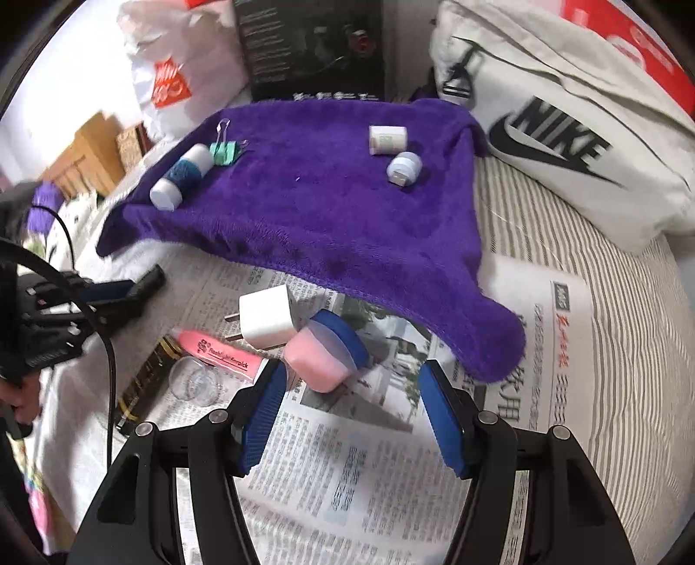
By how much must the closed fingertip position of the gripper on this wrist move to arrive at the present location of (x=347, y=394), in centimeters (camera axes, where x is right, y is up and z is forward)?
(-0.4, -1.5, 0.3)

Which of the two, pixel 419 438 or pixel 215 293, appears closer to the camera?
pixel 419 438

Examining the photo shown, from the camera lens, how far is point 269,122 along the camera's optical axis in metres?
0.270

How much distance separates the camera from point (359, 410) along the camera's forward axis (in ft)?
0.418

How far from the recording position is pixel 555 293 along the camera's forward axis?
142 mm

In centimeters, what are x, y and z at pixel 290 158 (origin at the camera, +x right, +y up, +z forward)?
(-6.2, 13.6, 23.6)

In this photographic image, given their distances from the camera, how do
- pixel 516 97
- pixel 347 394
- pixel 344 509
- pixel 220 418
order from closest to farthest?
1. pixel 220 418
2. pixel 344 509
3. pixel 347 394
4. pixel 516 97

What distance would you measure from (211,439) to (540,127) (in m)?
0.296

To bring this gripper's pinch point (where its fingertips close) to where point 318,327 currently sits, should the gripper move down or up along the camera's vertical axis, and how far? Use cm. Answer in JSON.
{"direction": "up", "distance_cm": 2.1}

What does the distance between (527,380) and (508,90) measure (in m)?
0.237

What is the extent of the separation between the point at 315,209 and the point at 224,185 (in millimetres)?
111

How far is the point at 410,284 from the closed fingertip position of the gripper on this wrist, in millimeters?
50

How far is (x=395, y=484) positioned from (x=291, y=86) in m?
0.452

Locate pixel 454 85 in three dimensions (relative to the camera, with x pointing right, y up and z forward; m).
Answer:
(0.098, 0.205, 0.187)

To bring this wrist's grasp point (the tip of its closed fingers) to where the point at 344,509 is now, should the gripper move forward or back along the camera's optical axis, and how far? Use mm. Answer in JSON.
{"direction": "back", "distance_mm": 31}

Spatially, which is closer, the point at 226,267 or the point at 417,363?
the point at 417,363

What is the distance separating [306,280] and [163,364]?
0.109 metres

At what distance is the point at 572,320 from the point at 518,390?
6.4cm

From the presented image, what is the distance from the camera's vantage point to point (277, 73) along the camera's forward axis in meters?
0.274

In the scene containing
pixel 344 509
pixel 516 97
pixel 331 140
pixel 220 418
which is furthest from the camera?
pixel 331 140

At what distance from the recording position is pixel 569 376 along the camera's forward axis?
11.8 cm

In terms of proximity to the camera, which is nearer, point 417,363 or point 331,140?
point 417,363

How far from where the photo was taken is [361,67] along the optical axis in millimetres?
253

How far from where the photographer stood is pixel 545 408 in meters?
0.113

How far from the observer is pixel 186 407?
0.129 meters

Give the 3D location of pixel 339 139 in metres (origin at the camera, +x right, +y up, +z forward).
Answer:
(-0.014, 0.164, 0.246)

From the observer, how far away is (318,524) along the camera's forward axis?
0.093 m
